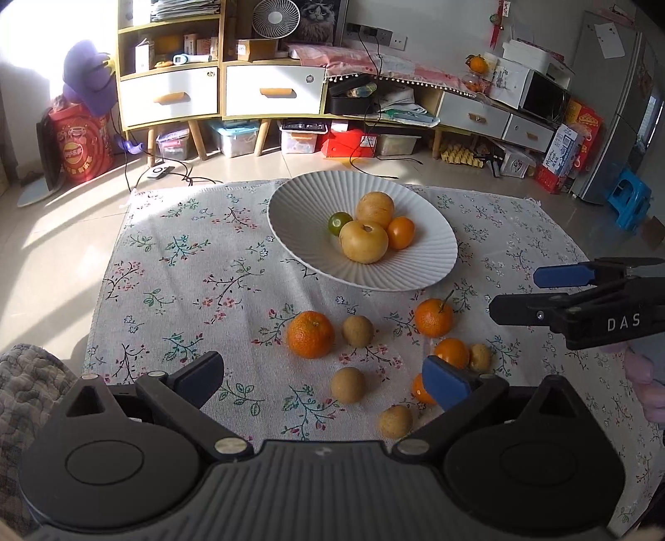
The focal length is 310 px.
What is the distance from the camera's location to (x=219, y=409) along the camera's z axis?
0.198 m

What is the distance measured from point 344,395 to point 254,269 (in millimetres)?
152

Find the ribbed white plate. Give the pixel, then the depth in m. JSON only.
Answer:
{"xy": [299, 233], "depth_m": 0.312}

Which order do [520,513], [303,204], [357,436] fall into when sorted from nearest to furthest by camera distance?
1. [520,513]
2. [357,436]
3. [303,204]

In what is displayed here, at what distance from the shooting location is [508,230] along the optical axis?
1.424 feet

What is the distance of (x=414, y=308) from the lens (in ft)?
0.975

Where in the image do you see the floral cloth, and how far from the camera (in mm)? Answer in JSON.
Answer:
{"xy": [187, 266], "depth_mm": 287}

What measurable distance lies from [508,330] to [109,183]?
128.5 centimetres

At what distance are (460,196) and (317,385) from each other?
41.9cm

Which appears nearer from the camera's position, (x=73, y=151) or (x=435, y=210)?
(x=435, y=210)

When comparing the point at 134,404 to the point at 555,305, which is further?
the point at 555,305

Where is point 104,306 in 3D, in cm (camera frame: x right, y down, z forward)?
(-20.5, 2.0, 23.8)

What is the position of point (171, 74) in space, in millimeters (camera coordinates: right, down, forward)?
(-509, -707, 774)

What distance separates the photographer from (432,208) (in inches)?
14.14

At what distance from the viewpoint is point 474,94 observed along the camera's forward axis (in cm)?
110.5

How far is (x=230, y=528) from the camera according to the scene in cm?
3.6

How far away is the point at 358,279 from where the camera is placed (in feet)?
0.884

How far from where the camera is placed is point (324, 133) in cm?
110.2

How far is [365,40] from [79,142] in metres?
1.265

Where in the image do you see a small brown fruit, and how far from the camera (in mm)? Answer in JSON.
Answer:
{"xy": [348, 384], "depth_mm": 210}
